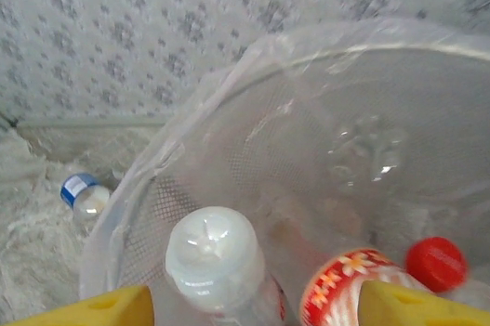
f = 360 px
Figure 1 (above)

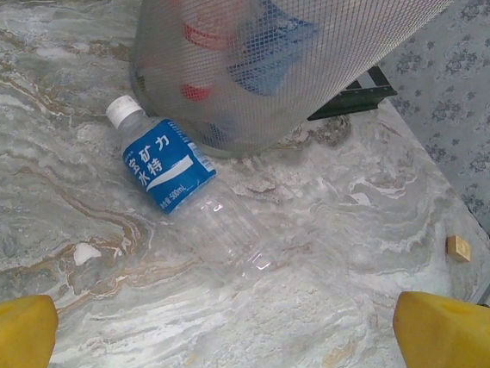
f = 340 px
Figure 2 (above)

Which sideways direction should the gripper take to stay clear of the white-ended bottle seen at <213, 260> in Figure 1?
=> right
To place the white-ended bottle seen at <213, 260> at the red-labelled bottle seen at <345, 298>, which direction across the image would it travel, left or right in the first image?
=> right
